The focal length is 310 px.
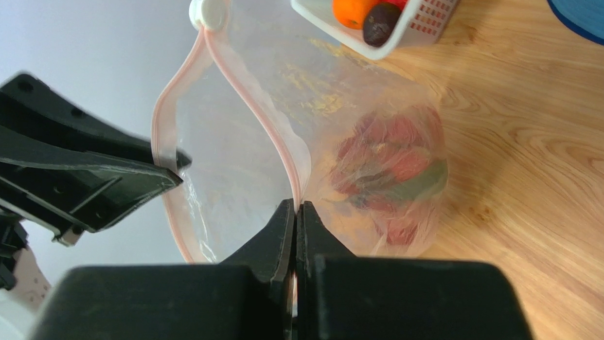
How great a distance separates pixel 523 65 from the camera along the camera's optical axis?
34.4cm

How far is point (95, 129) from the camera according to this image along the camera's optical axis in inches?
7.75

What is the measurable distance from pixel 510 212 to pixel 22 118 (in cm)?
44.0

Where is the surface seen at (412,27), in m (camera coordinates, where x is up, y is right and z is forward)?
(0.175, 0.135, 0.385)

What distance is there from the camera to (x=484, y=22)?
384 millimetres

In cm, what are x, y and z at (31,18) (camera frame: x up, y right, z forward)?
(23.7, -42.3, 47.7)

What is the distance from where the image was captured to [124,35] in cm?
53.3

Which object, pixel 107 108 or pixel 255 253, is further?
pixel 107 108

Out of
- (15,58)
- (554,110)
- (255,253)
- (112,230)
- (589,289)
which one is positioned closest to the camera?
(255,253)

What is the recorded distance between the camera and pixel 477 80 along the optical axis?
1.275 feet

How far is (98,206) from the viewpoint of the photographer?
21.1 cm

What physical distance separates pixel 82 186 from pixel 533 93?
0.422 metres

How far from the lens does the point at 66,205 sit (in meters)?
0.200

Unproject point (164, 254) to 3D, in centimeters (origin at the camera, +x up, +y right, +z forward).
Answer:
(-20.9, -33.9, 76.3)

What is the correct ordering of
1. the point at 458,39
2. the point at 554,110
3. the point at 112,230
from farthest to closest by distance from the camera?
1. the point at 112,230
2. the point at 458,39
3. the point at 554,110

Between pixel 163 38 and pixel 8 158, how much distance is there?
46.1 centimetres

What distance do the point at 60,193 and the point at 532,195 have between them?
42.1cm

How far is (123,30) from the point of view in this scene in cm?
53.0

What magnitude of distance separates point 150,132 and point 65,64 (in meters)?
0.174

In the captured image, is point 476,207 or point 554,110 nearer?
point 554,110

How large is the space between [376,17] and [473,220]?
0.897 ft

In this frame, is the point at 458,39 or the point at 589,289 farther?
the point at 458,39

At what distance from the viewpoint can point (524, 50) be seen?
13.54 inches
